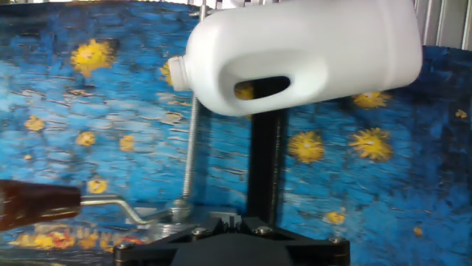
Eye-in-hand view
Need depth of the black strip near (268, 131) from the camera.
46.9 centimeters
